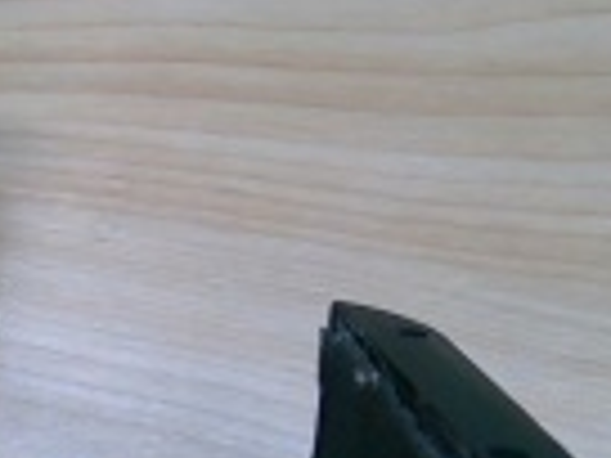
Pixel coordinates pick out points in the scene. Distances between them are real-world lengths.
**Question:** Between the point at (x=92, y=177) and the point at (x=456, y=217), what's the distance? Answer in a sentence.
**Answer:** The 3D distance between the point at (x=92, y=177) and the point at (x=456, y=217) comes to 2.5 inches.

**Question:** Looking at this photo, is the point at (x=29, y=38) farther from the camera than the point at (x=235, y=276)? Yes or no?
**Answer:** Yes

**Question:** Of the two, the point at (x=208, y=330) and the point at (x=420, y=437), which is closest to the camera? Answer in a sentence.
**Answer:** Measured from the camera, the closer of the point at (x=208, y=330) and the point at (x=420, y=437) is the point at (x=420, y=437).

